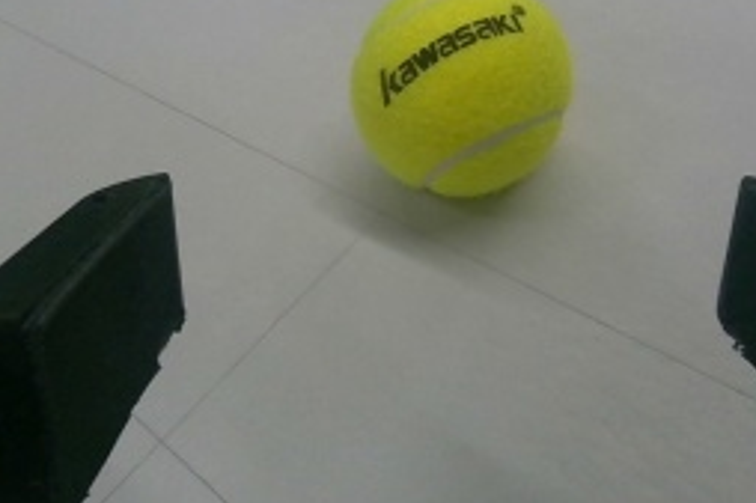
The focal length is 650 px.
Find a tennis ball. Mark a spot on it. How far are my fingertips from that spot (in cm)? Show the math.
Where the fingertips would meet: pixel (439, 225), depth ≈ 11.2 cm
Tennis ball: pixel (462, 78), depth ≈ 16.7 cm
Forward = object depth − fingertip depth = 16.7 − 11.2 = 5.5 cm
Right of the fingertips ≈ 1.0 cm
Down from the fingertips ≈ -3.4 cm
Straight-line distance = √(forward² + right² + down²) = √(5.5² + 1.0² + (-3.4)²) = 6.5 cm
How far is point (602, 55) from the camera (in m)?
0.256
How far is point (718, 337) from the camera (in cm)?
16.7
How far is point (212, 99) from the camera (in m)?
0.268
